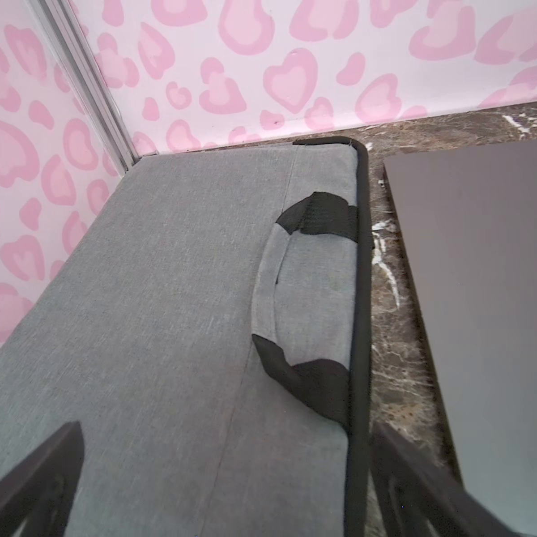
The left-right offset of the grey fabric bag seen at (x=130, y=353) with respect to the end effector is 0.07 m left.
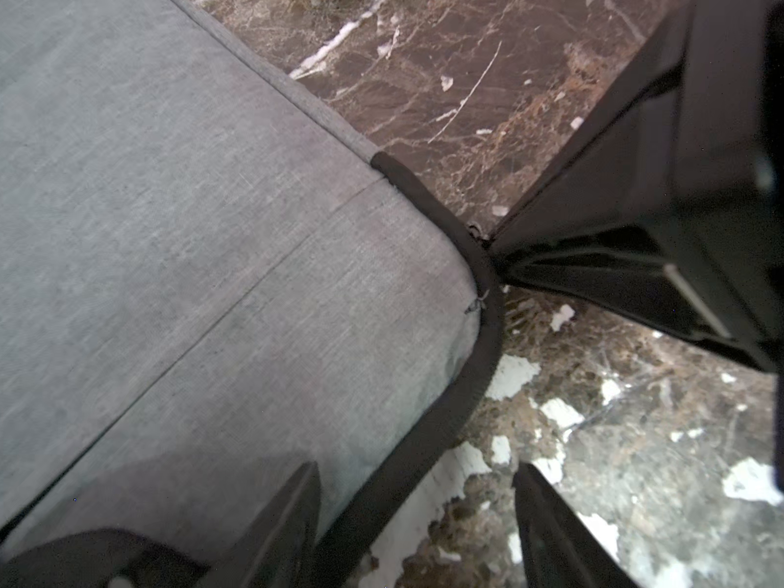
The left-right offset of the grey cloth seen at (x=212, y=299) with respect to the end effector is 0.07 m left.
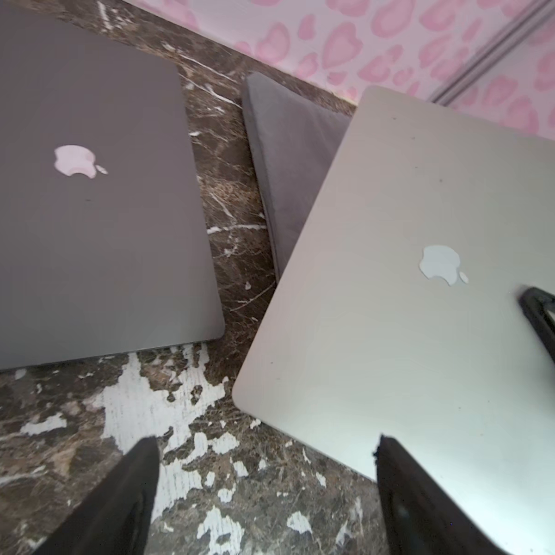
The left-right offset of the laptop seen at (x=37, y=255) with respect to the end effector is 0.16 m left.
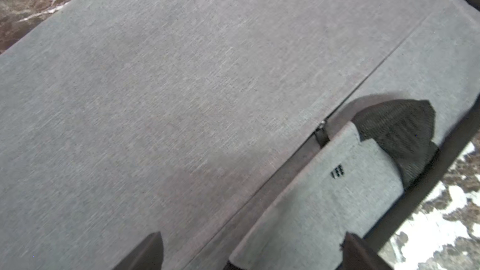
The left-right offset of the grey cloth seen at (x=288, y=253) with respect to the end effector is 0.02 m right.
